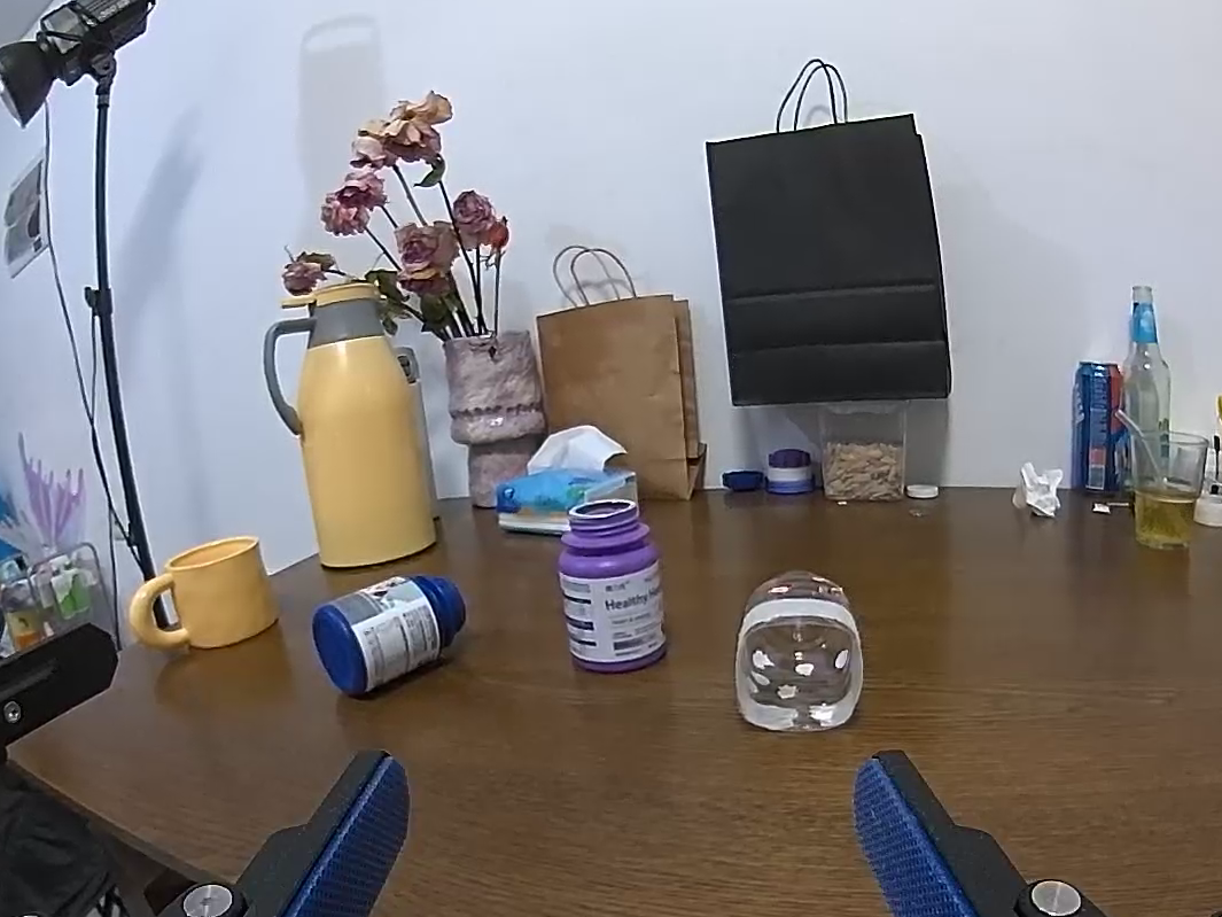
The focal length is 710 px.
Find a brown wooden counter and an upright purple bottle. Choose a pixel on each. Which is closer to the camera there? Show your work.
Brown wooden counter: pixel (1043, 727), depth ≈ 31.6 cm
Upright purple bottle: pixel (608, 587), depth ≈ 41.7 cm
Depths: 31.6 < 41.7
Closer: brown wooden counter
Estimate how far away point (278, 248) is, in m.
1.076
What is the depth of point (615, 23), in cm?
77.9
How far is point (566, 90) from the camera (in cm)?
83.6
